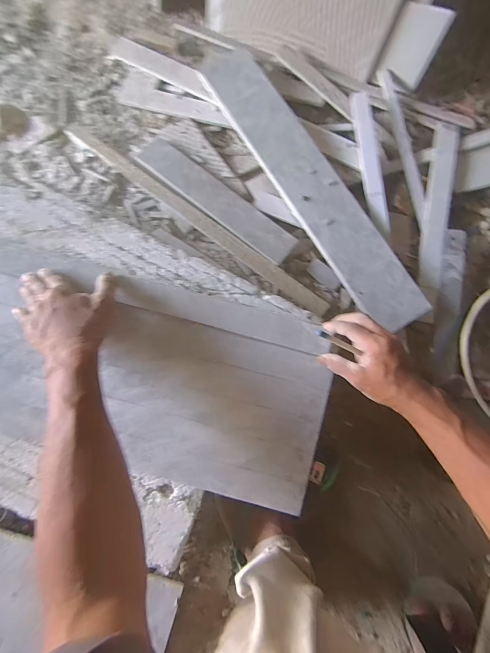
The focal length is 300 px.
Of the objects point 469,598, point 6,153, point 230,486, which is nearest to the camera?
point 230,486

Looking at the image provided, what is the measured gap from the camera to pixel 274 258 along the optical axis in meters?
0.546

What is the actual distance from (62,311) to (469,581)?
0.758m

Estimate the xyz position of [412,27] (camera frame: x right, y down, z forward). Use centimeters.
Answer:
(29.5, -53.1, 53.7)

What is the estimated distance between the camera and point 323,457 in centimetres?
53.8

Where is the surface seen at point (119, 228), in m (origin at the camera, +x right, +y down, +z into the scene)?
(-0.193, -0.150, 0.460)

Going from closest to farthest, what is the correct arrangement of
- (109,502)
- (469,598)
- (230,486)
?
1. (109,502)
2. (230,486)
3. (469,598)

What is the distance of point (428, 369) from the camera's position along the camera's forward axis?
1.826 ft

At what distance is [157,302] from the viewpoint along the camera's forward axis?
1.397 feet

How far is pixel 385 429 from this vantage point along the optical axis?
55.3 cm

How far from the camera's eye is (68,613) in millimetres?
222

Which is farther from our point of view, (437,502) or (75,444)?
(437,502)

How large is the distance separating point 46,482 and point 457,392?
0.615 metres

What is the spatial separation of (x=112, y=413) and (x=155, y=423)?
0.060 meters

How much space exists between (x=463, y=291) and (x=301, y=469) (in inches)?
17.12

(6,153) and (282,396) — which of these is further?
(6,153)

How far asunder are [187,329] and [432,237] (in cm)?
48.6

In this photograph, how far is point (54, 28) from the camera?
630 millimetres

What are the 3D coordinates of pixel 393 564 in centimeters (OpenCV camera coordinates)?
(24.8, 39.9, 51.8)

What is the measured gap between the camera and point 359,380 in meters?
0.390

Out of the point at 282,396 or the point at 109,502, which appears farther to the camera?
the point at 282,396

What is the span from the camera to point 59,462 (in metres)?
0.279

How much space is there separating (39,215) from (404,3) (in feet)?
2.305
